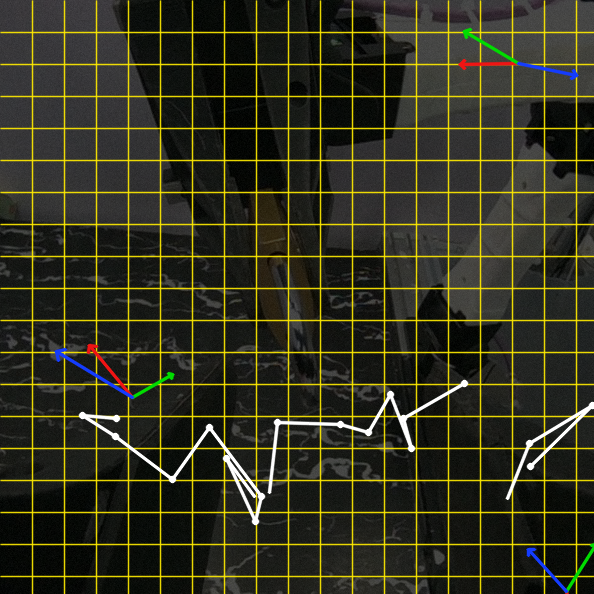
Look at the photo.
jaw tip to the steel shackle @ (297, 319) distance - 2.1 centimeters
